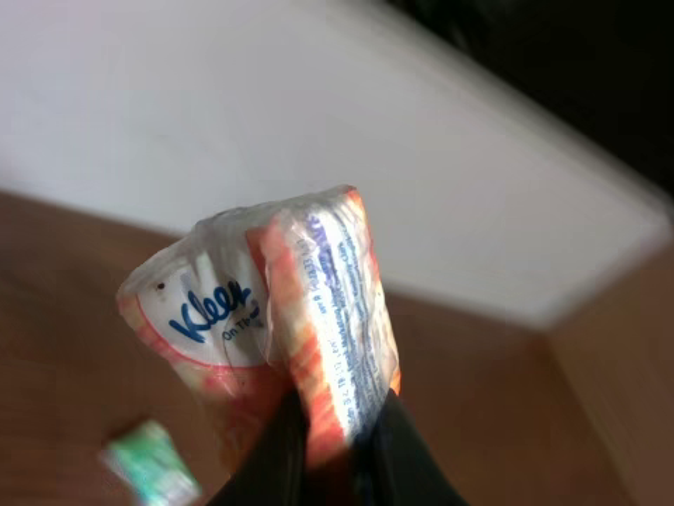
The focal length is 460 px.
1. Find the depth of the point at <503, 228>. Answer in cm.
77.9
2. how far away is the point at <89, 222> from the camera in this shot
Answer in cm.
56.9
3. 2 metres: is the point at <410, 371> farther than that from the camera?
nope
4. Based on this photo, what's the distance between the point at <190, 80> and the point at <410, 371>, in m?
0.536
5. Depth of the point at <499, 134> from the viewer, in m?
0.623
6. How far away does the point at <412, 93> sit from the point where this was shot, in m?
0.548
